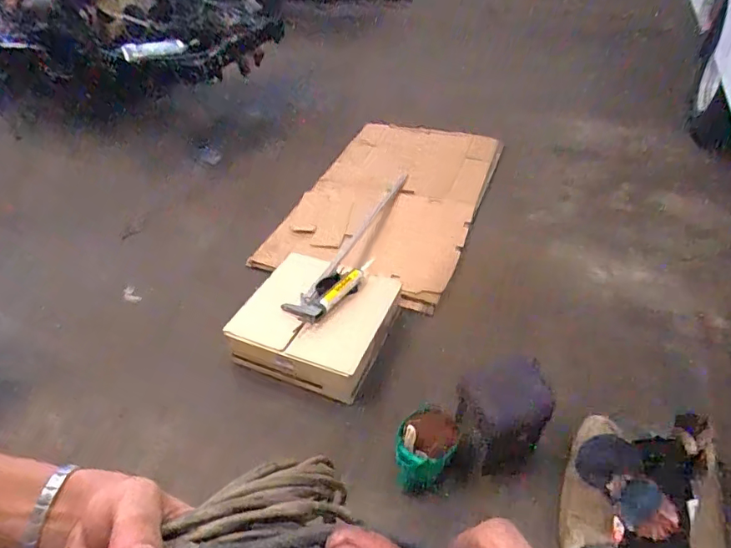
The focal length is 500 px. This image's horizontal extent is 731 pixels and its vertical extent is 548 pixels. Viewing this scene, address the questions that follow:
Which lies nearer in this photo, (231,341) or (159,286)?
(231,341)

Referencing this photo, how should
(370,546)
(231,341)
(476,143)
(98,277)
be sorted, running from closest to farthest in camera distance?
(370,546), (231,341), (98,277), (476,143)

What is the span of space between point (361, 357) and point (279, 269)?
0.526 m

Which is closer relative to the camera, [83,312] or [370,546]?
[370,546]

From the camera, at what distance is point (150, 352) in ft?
6.039

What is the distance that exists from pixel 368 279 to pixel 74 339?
3.686 ft

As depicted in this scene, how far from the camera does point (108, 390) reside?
178.9 cm

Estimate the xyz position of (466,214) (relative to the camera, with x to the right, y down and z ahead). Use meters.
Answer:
(0.458, -0.270, 2.244)

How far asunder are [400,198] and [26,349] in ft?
5.580

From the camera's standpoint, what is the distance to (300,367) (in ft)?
5.423

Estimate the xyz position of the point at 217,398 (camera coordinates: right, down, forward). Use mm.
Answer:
(-534, 450, 1789)

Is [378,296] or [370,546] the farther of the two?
[378,296]

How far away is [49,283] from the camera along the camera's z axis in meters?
1.865

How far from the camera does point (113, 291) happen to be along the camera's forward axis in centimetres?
193.9

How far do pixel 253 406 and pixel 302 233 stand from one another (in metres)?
0.895

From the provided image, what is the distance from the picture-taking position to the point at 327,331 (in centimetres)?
169.0

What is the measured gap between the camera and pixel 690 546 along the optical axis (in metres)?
1.223

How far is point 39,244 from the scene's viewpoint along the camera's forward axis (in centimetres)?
189.2

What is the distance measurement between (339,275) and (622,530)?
3.759 ft

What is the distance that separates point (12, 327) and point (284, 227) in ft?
3.794

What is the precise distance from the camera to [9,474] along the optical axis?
0.324 metres

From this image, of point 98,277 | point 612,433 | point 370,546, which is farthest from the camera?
point 98,277

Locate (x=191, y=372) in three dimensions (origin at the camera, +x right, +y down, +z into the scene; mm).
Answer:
(-632, 356, 1802)
